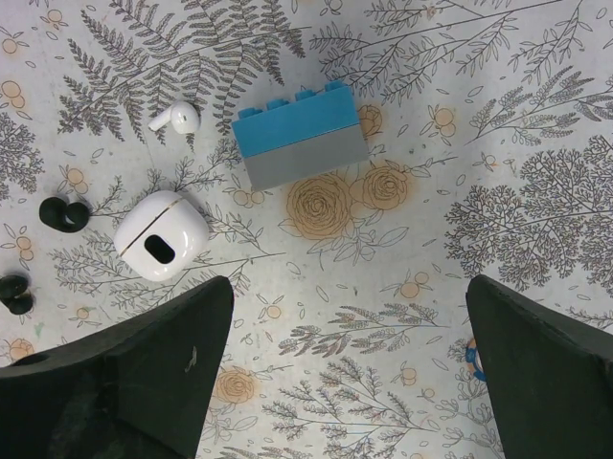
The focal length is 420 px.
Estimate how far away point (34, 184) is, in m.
0.258
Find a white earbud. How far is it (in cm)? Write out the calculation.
Position in the image: (179, 114)
Endpoints: (156, 117), (198, 117)
Size in pixels = 198 − 156 = 42 px
True size ≈ 2.5 cm
Distance = focal length × true size ÷ size in pixels = 420 × 2.5 ÷ 42 = 25.0 cm
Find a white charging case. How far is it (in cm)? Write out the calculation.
Position in the image: (163, 233)
Endpoints: (130, 266), (191, 205)
Size in pixels = √((191 − 130)² + (266 − 205)²) = 86 px
True size ≈ 5.2 cm
Distance = focal length × true size ÷ size in pixels = 420 × 5.2 ÷ 86 = 25.4 cm
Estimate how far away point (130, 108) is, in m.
0.244
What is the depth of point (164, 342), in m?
0.095
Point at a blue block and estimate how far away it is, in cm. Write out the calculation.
Position in the image: (321, 114)
Endpoints: (235, 135), (353, 100)
Size in pixels = √((353 − 235)² + (135 − 100)²) = 123 px
True size ≈ 6.3 cm
Distance = focal length × true size ÷ size in pixels = 420 × 6.3 ÷ 123 = 21.5 cm
